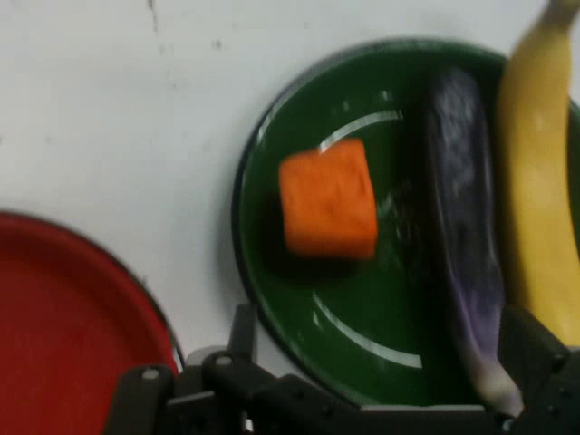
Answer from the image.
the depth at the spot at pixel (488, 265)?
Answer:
278 mm from the camera.
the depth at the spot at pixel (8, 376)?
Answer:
294 mm from the camera.
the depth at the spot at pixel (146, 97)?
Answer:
356 mm from the camera.
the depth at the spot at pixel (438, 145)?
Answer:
298 mm from the camera.
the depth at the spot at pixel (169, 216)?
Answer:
329 mm from the camera.
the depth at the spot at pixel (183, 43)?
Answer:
370 mm from the camera.
